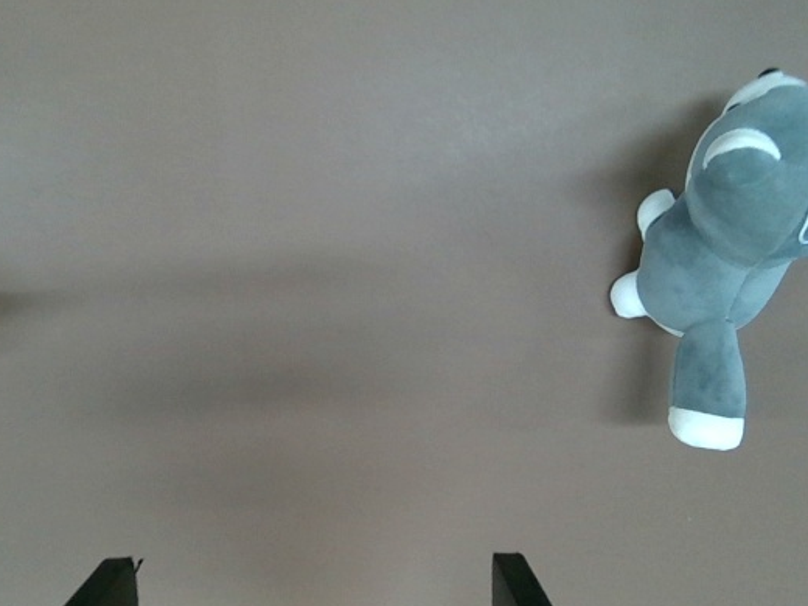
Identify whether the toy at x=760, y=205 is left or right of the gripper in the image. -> right
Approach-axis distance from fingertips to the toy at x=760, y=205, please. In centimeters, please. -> 22.9
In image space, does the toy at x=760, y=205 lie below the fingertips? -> no
